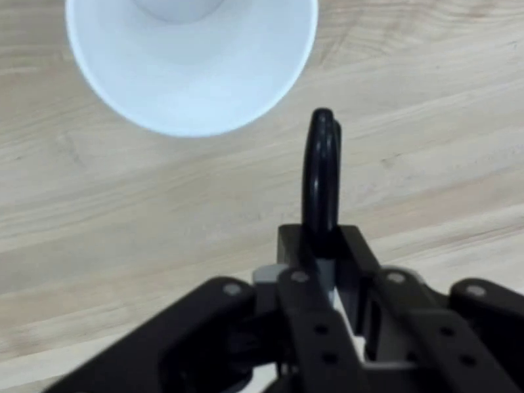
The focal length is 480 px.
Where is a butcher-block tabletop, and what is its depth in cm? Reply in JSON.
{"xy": [73, 247], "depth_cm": 37.0}
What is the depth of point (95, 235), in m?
0.37
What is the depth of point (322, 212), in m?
0.16
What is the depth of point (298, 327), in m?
0.10
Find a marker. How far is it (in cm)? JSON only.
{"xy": [321, 167], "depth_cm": 15.9}
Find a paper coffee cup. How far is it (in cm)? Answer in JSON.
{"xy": [194, 69], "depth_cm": 23.0}
